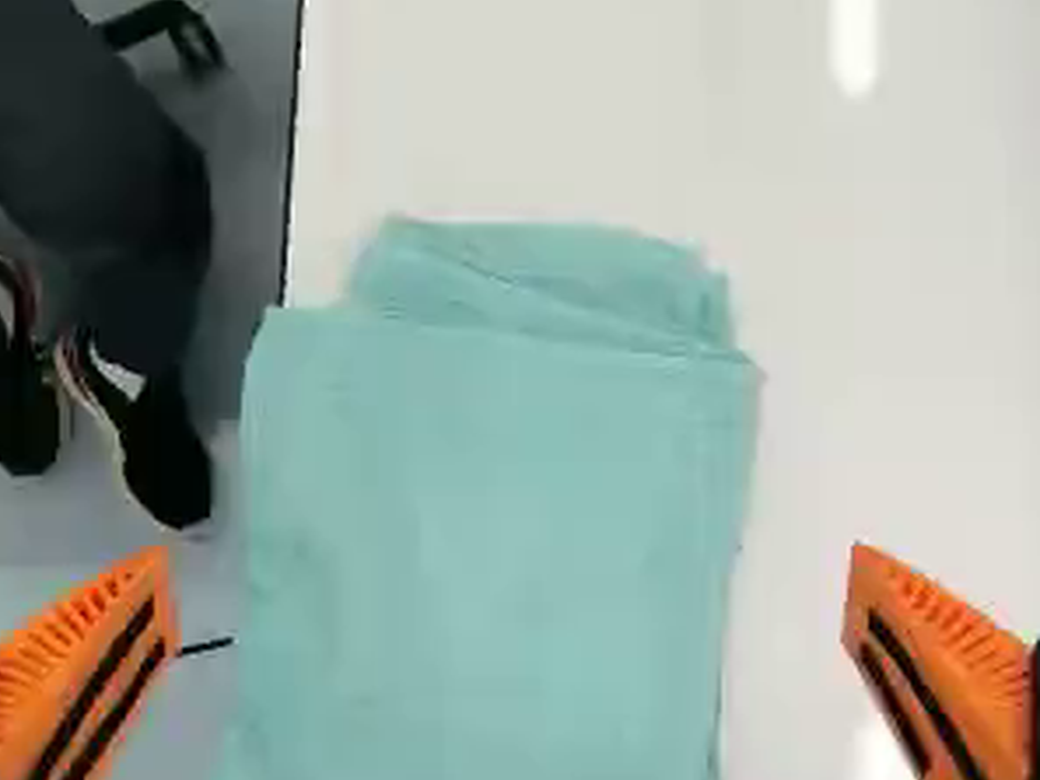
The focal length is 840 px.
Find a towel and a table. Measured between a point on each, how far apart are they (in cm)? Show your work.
Towel: at (481, 596), depth ≈ 31.3 cm
Table: at (1024, 246), depth ≈ 35.9 cm
Offset across the image ≈ 27.1 cm
Depth offset = 35.9 − 31.3 = 4.6 cm
Distance = √(offset across the image² + depth offset²) = √(27.1² + 4.6²) = 27.5 cm
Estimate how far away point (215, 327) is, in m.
1.111
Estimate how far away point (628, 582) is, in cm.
31.6
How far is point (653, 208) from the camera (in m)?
0.356
